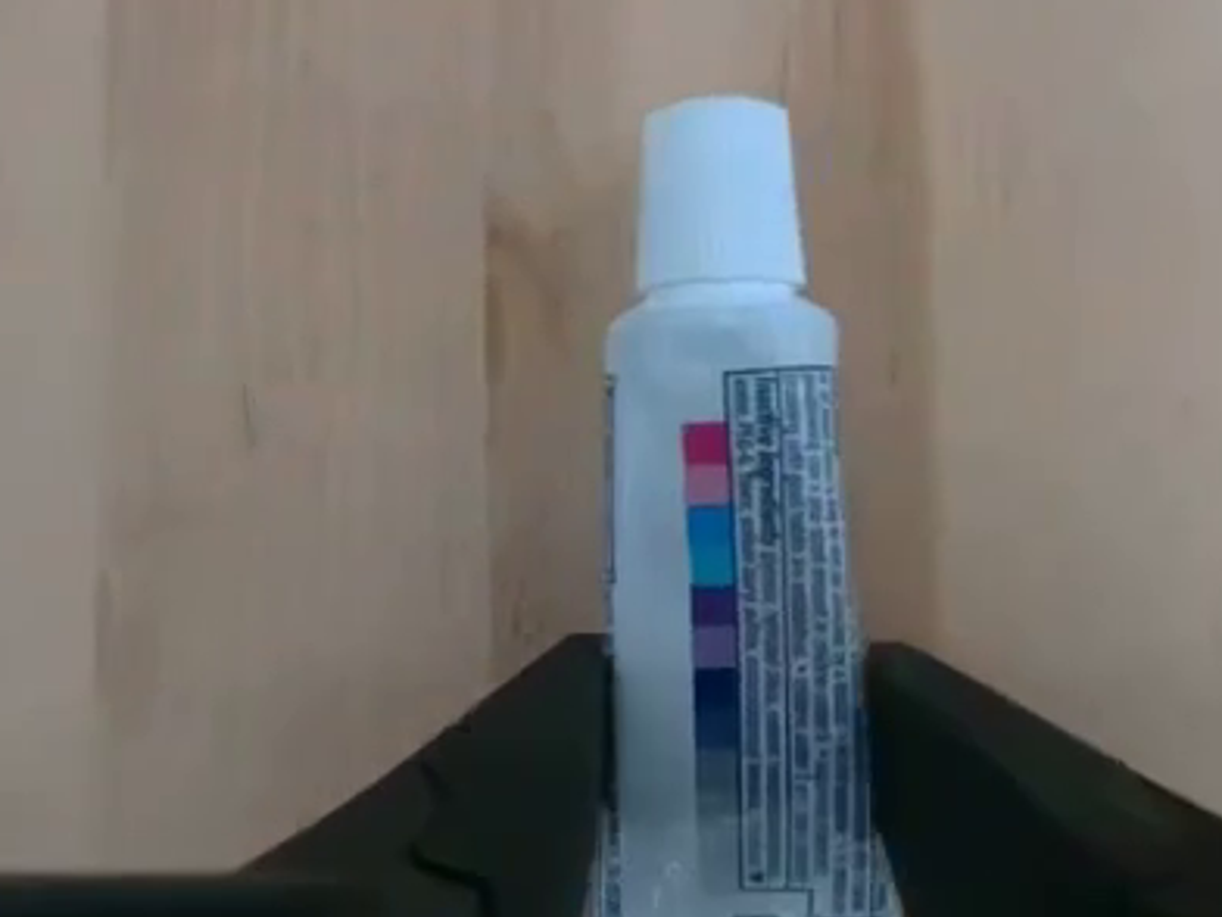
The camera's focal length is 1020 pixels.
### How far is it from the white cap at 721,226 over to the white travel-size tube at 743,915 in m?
Approx. 0.063 metres

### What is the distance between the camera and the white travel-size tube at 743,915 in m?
Approx. 0.091 metres

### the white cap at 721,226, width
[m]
Approx. 0.015 metres

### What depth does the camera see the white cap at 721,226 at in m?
Approx. 0.095 metres

